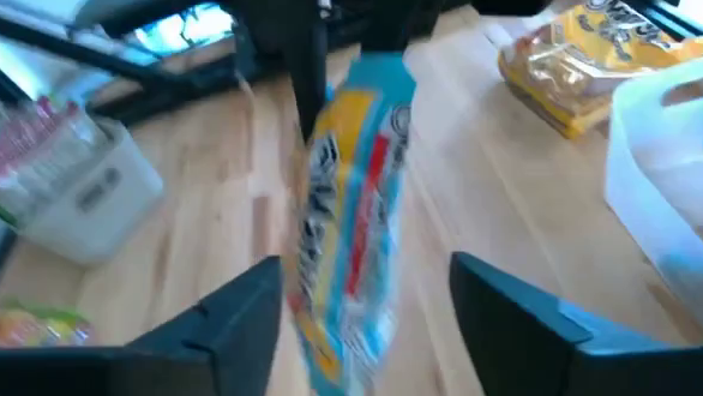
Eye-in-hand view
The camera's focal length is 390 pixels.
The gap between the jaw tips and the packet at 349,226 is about 3.5 centimeters.
